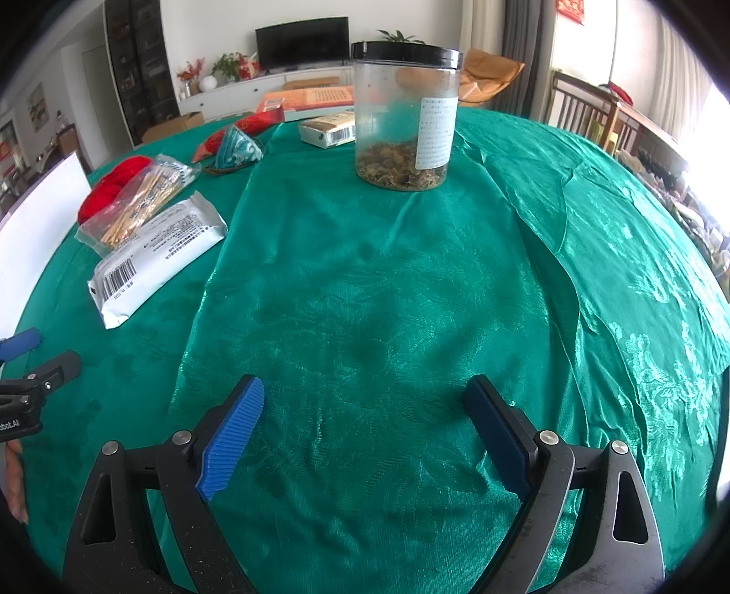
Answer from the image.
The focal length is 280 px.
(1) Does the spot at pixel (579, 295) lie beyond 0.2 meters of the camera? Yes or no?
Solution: no
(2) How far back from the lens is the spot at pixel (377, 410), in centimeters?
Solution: approximately 10.9 centimeters
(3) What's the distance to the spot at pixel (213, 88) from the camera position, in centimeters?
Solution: approximately 186.1 centimeters
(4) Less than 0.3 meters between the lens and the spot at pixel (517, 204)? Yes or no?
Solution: yes
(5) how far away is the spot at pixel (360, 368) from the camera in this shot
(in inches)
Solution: approximately 4.8 inches
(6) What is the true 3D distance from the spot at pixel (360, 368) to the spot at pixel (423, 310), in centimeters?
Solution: approximately 4.4 centimeters
